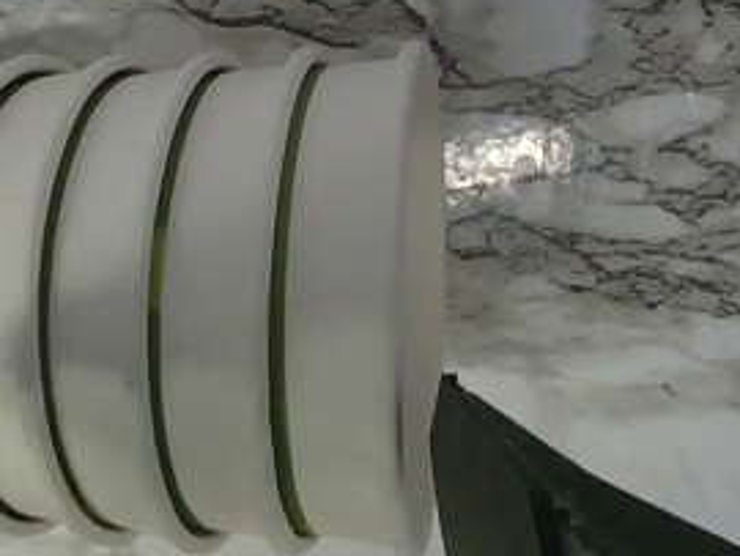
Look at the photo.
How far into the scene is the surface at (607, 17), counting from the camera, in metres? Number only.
0.216
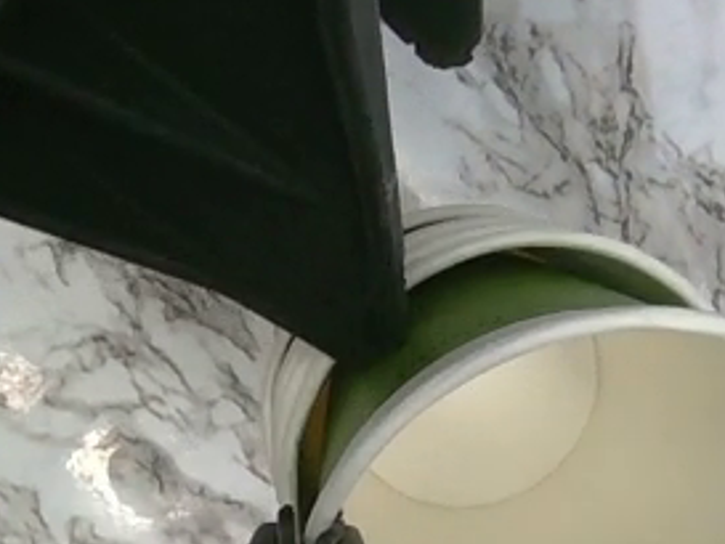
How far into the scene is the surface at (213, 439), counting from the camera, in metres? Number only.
0.336
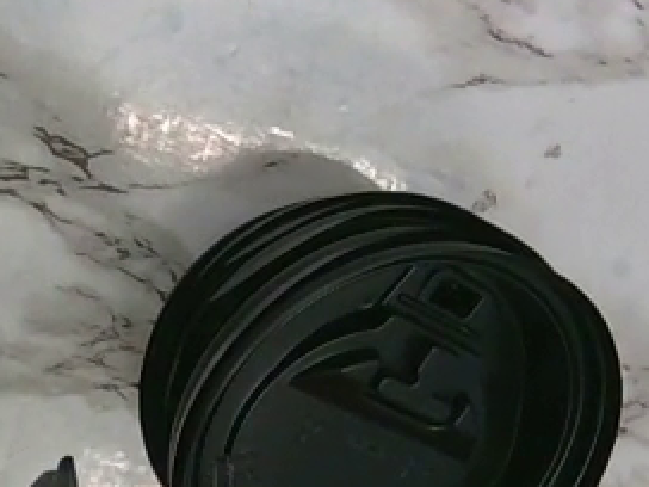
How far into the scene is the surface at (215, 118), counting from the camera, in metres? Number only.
0.223
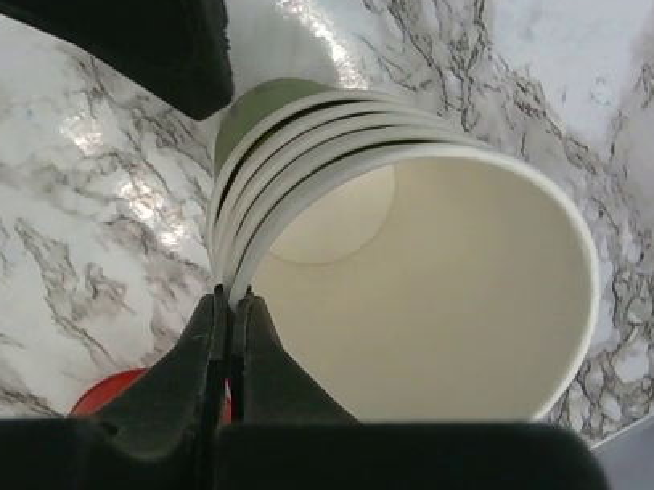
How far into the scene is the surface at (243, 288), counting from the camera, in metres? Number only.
0.137
